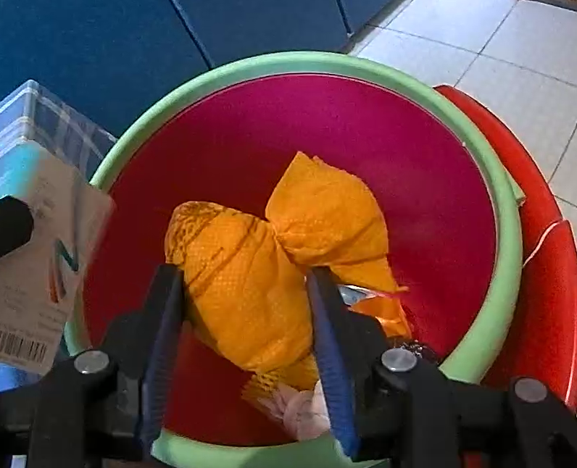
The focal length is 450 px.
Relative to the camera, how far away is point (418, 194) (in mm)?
298

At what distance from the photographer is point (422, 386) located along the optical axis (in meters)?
0.08

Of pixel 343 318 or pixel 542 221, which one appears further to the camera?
pixel 542 221

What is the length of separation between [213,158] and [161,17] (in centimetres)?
55.2

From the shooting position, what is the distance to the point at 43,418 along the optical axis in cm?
6.2

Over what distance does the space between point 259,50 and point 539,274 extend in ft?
2.77

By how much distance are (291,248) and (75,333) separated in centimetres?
14.3

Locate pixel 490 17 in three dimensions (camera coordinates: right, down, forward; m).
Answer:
(0.552, -0.546, 0.989)

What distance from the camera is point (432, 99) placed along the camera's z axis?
234 mm

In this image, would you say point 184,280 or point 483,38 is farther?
point 483,38

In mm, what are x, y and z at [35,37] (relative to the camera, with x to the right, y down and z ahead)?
(-409, -308, 582)

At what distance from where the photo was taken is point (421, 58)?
3.293ft

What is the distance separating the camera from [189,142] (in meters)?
0.30

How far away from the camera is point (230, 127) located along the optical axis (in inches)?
11.94

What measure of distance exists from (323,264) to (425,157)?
0.549 ft

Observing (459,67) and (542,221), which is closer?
(542,221)

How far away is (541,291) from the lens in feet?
0.63

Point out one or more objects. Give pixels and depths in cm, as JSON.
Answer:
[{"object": "orange bag", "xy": [248, 285], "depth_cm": 11.4}]
